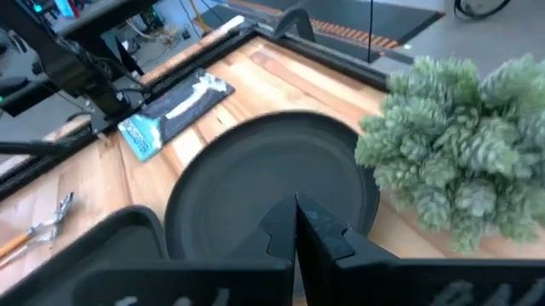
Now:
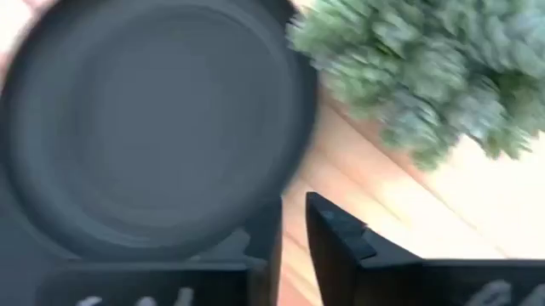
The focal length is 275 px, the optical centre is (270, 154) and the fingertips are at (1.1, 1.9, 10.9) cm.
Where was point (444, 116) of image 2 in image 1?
[454, 202]
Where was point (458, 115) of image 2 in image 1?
[461, 199]
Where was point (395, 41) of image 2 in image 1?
[413, 155]
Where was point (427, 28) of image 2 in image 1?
[432, 149]
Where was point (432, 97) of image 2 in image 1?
[436, 186]
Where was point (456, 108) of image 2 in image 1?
[460, 196]
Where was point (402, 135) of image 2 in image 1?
[424, 214]
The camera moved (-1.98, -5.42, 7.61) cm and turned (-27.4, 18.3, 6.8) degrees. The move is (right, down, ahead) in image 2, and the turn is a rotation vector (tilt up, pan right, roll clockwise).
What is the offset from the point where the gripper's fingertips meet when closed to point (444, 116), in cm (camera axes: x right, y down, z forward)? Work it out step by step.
In image 1: (454, 202)
Lens distortion: small
Corrected for the turn = (454, 202) rotated by (27.4, -18.3, -6.8) degrees = (347, 54)
Parallax in x = 347 - 444 = -97 px
Pixels from centre = 347 - 270 = 77 px
Depth = (focal length × move right - pixels from centre × move ahead) / parallax = (275 × (-1.98) - 77 × 7.61) / (-97) = (-544.5 - 585.97) / (-97) = -1130.47 / (-97) = 11.7 cm
Right of the camera = (x - centre x) × depth / focal length = (444 - 270) × 11.7 / 275 = 7.4 cm
Down from the camera = (y - centre y) × depth / focal length = (116 - 154) × 11.7 / 275 = -1.6 cm
Offset = (right, down, depth) - fingertips = (7.4, -1.6, 11.7) - (1.1, 1.9, 10.9) = (6.3, -3.5, 0.8) cm
Between the fingers? no
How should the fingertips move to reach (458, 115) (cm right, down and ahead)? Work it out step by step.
In image 1: (461, 199)
Lens distortion: small
Corrected for the turn = (461, 199) rotated by (27.4, -18.3, -6.8) degrees = (353, 50)
Parallax in x = 353 - 458 = -105 px
Pixels from centre = 353 - 270 = 83 px
Depth = (focal length × move right - pixels from centre × move ahead) / parallax = (275 × (-1.98) - 83 × 7.61) / (-105) = (-544.5 - 631.63) / (-105) = -1176.13 / (-105) = 11.2 cm
Right of the camera = (x - centre x) × depth / focal length = (458 - 270) × 11.2 / 275 = 7.7 cm
Down from the camera = (y - centre y) × depth / focal length = (115 - 154) × 11.2 / 275 = -1.6 cm
Offset = (right, down, depth) - fingertips = (7.7, -1.6, 11.2) - (1.1, 1.9, 10.9) = (6.6, -3.5, 0.3) cm
Between the fingers? no
